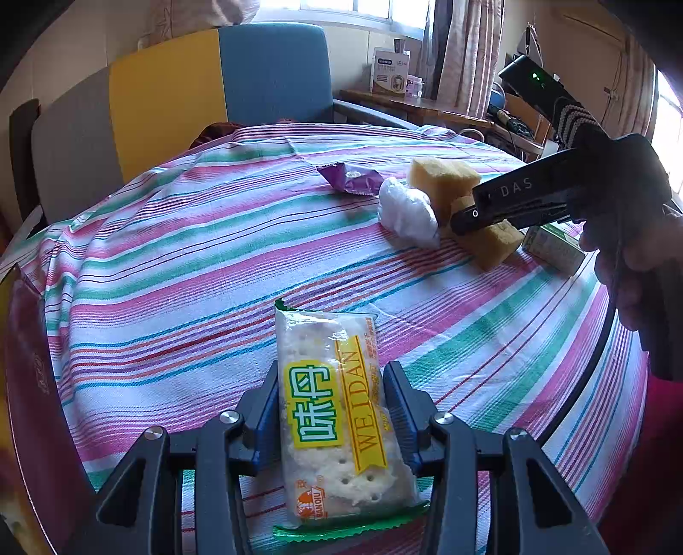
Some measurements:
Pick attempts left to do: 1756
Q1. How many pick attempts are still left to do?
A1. There are 1756 pick attempts left to do.

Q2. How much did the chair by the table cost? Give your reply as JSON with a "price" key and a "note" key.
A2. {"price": null, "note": "The photo doesn't show what the chair cost, so I can't tell."}

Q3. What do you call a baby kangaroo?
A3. a joey

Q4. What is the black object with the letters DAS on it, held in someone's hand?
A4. a hand-held gripper device

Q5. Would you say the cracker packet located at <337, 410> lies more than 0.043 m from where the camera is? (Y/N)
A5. Y

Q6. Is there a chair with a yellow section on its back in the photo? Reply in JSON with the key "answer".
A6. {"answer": "yes"}

